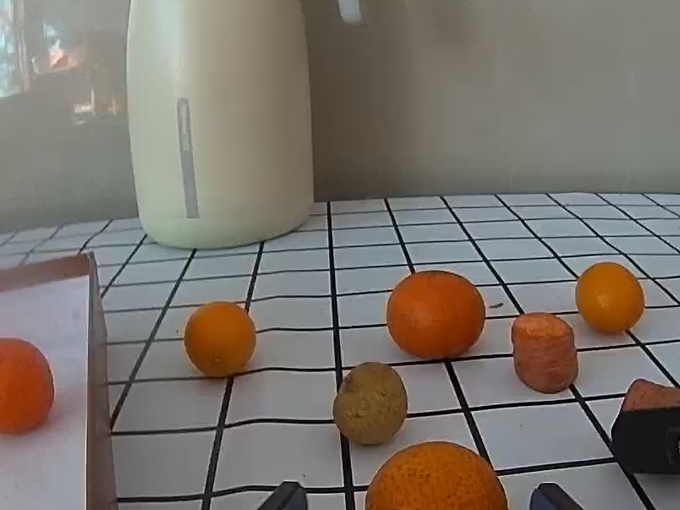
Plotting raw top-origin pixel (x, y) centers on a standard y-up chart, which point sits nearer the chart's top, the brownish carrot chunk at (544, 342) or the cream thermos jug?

the brownish carrot chunk

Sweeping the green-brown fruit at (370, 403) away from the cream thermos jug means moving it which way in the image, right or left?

right

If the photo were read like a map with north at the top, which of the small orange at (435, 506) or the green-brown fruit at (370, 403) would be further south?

the small orange

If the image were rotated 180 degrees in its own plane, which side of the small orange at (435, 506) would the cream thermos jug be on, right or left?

right

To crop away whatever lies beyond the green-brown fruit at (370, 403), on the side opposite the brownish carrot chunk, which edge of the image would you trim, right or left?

left

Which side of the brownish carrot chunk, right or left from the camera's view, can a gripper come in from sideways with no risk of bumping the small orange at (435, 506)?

right

